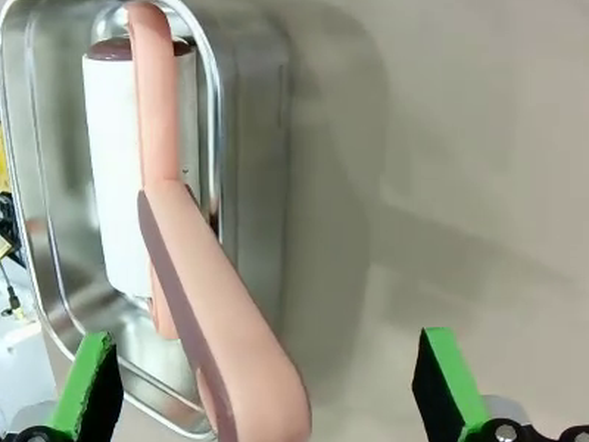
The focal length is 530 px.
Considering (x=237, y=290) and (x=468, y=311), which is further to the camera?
(x=468, y=311)

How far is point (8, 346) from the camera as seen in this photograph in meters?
0.617

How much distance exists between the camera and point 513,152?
16.0cm

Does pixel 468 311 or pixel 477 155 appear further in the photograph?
pixel 468 311

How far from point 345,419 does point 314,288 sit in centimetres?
7.2

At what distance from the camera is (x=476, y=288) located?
184 mm

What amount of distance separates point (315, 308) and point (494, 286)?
0.080m

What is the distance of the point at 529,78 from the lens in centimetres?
14.9

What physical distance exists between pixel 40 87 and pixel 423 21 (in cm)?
16.7

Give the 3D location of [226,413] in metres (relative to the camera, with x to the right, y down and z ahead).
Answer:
(-0.013, 0.037, 0.099)

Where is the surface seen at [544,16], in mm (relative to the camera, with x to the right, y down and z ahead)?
(74, -60, 139)

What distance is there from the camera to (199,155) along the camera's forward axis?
0.188 meters

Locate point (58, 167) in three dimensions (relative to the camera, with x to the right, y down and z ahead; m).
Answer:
(-0.114, -0.026, 0.242)

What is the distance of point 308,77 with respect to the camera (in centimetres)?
19.0

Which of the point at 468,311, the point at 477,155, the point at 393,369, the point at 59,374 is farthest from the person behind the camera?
the point at 59,374

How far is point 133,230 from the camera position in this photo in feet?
0.671

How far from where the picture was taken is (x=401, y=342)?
0.211 metres

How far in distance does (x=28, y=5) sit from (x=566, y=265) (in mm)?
224

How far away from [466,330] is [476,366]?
0.016 meters

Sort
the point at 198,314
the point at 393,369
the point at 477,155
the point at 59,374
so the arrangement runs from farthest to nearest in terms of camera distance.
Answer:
the point at 59,374 > the point at 393,369 > the point at 477,155 > the point at 198,314

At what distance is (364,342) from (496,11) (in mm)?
140

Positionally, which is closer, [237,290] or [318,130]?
[237,290]

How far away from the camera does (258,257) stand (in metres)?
0.200
